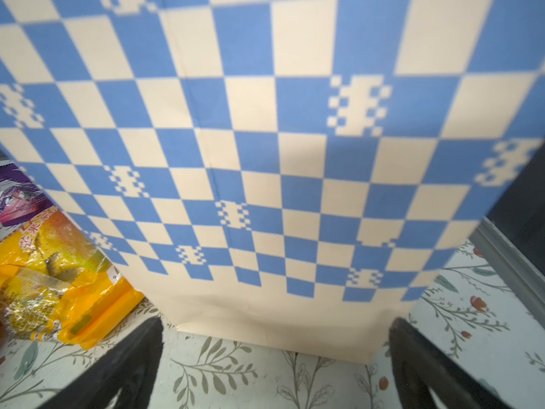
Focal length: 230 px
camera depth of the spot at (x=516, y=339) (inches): 7
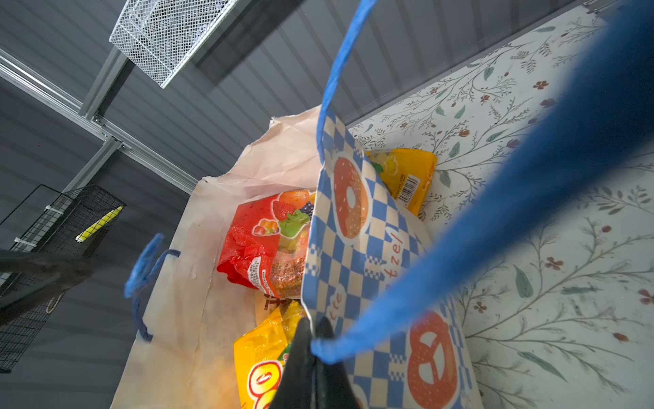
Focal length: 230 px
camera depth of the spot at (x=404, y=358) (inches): 5
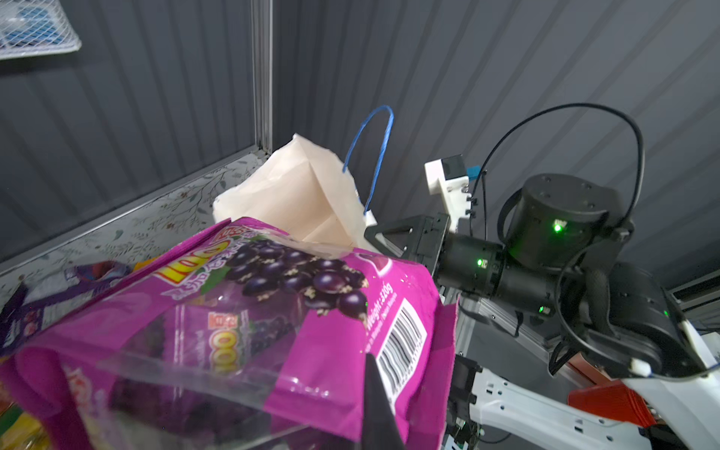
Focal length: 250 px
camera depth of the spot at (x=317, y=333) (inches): 3
